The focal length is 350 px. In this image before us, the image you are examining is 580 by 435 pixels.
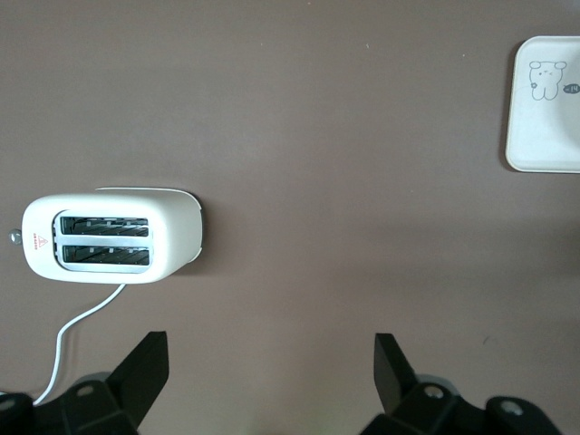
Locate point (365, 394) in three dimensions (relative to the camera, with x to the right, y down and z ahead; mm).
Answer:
(141, 337, 679)

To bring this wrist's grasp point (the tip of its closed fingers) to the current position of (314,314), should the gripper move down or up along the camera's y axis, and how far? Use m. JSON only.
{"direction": "down", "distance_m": 0.114}

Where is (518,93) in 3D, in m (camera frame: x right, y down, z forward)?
(0.388, -0.219, 0.598)

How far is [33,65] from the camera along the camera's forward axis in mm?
626

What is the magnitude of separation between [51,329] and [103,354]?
4.52 inches

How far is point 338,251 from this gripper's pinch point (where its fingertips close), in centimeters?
49.1

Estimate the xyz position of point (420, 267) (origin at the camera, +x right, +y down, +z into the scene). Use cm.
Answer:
(23.5, 8.5, 64.4)

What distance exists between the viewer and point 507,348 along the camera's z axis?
2.151ft

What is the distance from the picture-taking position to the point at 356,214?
63.7 cm

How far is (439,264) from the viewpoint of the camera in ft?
2.10

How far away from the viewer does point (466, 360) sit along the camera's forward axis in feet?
2.17

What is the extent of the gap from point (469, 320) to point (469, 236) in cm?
15.8

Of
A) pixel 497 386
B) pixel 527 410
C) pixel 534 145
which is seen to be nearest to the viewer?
pixel 527 410

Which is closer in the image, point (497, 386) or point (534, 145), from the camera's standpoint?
point (534, 145)

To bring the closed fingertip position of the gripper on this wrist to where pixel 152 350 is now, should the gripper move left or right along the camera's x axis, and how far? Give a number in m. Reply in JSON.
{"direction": "left", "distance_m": 0.044}

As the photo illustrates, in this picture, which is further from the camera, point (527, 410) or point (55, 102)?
point (55, 102)

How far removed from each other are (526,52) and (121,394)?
74.0cm

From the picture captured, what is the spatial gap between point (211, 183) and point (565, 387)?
768 mm

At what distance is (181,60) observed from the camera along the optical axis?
2.018 feet

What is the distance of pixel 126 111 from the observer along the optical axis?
0.63 m

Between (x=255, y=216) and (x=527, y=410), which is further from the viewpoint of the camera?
(x=255, y=216)

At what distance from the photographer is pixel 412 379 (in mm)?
116

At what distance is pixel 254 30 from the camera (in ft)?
1.98

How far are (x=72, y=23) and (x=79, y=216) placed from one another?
1.222ft

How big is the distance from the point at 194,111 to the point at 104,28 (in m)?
0.21

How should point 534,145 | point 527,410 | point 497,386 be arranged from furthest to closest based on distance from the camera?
point 497,386 → point 534,145 → point 527,410

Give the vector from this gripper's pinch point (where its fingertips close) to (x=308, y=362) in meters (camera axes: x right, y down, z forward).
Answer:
(0.041, 0.209, 0.511)
